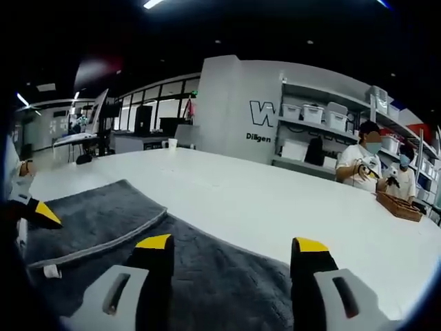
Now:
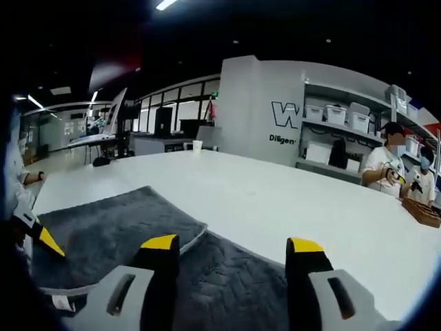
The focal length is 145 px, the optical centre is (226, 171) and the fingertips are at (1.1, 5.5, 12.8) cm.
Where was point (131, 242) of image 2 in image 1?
[109, 222]
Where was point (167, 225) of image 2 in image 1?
[137, 209]
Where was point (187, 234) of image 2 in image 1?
[153, 215]
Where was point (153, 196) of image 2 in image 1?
[128, 188]
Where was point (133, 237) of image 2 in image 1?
[110, 218]
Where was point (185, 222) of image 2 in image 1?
[152, 207]
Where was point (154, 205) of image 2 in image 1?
[128, 194]
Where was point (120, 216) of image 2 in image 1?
[100, 204]
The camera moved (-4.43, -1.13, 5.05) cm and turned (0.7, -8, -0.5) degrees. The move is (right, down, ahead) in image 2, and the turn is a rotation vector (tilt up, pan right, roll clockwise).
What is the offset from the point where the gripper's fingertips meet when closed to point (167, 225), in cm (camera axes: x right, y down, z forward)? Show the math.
Match in image 1: (137, 209)
Lens distortion: noticeable, but triangulation still works here
With the camera's turn undone = (137, 209) rotated by (-0.7, 8, 0.5) degrees = (162, 208)
Parallax in y = 208 - 225 = -17 px
Pixels from centre = 208 - 171 = 37 px
Depth = (focal length × move down - pixels from centre × move ahead) / parallax = (145 × (-1.13) - 37 × 5.05) / (-17) = (-163.85 - 186.85) / (-17) = -350.7 / (-17) = 20.6 cm
Right of the camera ≈ -9.5 cm
Down from the camera ≈ 8.6 cm
Offset = (right, down, depth) - fingertips = (-9.5, 8.6, 20.6) - (1.1, 5.5, 12.8) = (-10.6, 3.1, 7.8) cm
Between the fingers? no
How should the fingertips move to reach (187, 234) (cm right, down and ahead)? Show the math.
Match in image 1: (153, 215)
Lens distortion: noticeable, but triangulation still works here
With the camera's turn undone = (153, 215) rotated by (-0.7, 8, 0.5) degrees = (176, 214)
Parallax in y = 214 - 234 = -20 px
Pixels from centre = 214 - 171 = 43 px
Depth = (focal length × move down - pixels from centre × move ahead) / parallax = (145 × (-1.13) - 43 × 5.05) / (-20) = (-163.85 - 217.15) / (-20) = -381 / (-20) = 19.1 cm
Right of the camera ≈ -5.6 cm
Down from the camera ≈ 9.1 cm
Offset = (right, down, depth) - fingertips = (-5.6, 9.1, 19.1) - (1.1, 5.5, 12.8) = (-6.7, 3.6, 6.3) cm
Between the fingers? no
